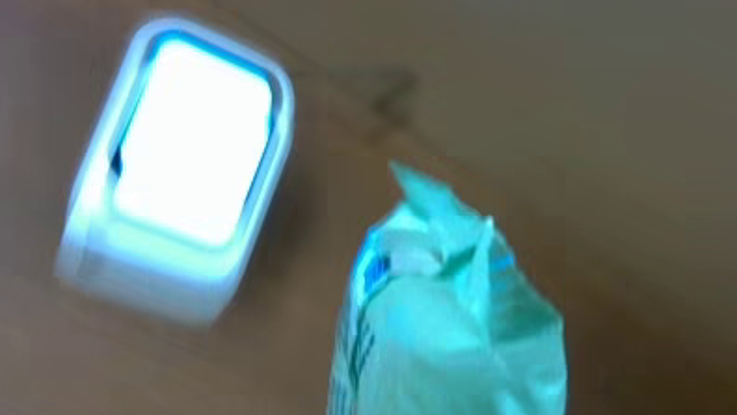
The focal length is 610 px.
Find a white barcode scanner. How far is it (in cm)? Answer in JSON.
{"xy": [188, 149], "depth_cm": 31.2}
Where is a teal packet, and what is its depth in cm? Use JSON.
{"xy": [449, 365], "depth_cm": 6.9}
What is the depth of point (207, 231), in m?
0.315
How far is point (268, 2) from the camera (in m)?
0.382
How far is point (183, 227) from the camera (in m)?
0.309
